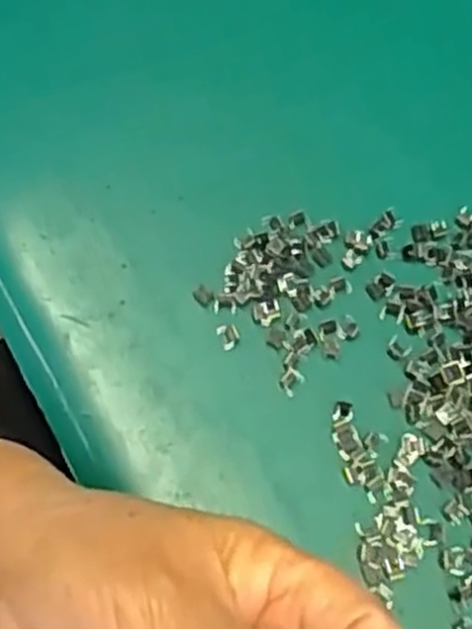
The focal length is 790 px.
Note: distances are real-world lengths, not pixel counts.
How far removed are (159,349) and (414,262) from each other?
109mm

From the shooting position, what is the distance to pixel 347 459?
0.300m

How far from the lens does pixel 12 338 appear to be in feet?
1.032

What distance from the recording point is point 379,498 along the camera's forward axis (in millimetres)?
295

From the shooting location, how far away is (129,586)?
0.217 meters

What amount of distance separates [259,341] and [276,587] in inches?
4.14

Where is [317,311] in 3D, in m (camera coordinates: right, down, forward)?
(0.032, -0.002, 0.317)

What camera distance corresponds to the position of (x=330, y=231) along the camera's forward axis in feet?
1.066

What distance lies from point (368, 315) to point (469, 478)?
2.67 inches

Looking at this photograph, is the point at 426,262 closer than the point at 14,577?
No

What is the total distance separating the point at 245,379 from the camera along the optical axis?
0.309m

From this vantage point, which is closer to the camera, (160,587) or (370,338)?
(160,587)

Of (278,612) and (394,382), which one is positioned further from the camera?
(394,382)

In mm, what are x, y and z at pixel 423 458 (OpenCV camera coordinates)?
(67, 50, 299)

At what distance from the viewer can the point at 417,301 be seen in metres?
0.317

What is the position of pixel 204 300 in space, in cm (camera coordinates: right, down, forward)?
(-1.3, -0.7, 31.7)

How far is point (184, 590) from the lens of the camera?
21.7 centimetres

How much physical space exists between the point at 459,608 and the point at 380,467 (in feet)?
0.164

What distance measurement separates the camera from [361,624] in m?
0.216

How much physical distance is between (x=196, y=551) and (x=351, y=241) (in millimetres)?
145
